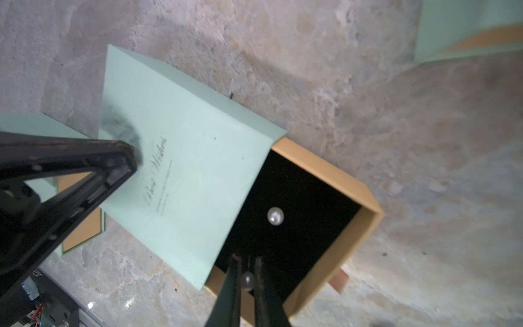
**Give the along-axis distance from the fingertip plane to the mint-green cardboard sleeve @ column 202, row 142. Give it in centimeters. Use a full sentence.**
The fingertips would come level with the mint-green cardboard sleeve @ column 202, row 142 after a forward move of 1.7 cm.

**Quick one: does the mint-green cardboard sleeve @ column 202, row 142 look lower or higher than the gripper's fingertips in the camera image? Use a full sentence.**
In the camera image, the mint-green cardboard sleeve @ column 202, row 142 appears higher than the gripper's fingertips.

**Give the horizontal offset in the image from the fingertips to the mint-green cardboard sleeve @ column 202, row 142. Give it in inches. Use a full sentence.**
The left/right gap between the gripper fingers and the mint-green cardboard sleeve @ column 202, row 142 measures 0.9 in to the left.

